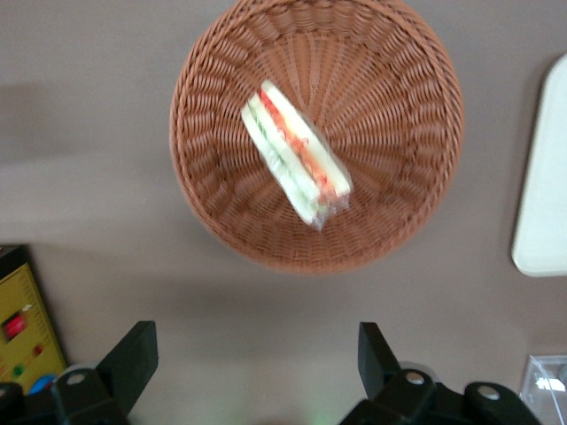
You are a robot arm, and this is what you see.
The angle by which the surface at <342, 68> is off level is 3°.
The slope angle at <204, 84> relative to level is 60°.
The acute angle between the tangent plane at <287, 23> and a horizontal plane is 63°.
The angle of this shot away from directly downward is 21°.
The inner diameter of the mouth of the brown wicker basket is 0.276 meters.
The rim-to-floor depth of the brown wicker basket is 0.043 meters.
